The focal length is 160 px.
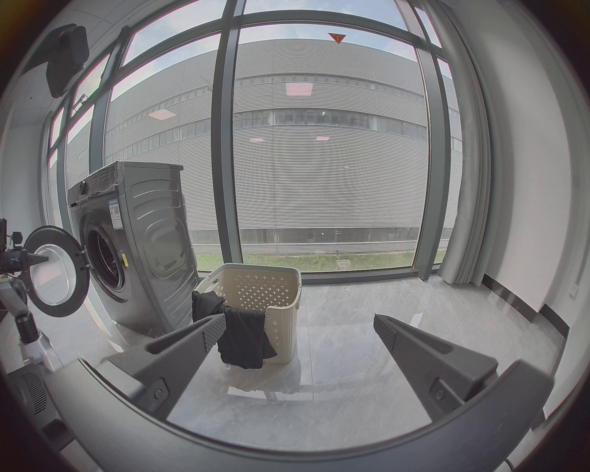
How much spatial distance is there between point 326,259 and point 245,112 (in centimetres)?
114.4

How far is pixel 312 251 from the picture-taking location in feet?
3.735

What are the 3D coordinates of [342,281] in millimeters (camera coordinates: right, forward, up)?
(355, 1146, -342)

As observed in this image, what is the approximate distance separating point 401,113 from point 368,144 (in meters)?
0.385

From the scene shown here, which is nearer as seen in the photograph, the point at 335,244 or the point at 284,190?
the point at 284,190

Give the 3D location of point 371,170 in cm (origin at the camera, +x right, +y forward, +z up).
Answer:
(51.0, 96.2, 43.8)

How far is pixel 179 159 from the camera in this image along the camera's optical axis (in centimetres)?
91.0

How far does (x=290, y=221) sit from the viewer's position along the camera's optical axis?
106.8cm

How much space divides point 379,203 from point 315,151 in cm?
56.4

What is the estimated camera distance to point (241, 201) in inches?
40.15

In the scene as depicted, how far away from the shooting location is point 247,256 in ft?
3.762

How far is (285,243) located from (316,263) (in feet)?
0.902

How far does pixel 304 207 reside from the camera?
1037 mm

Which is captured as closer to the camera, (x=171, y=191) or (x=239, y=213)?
(x=171, y=191)

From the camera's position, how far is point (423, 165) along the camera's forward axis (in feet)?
3.082

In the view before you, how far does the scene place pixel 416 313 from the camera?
76.7 centimetres
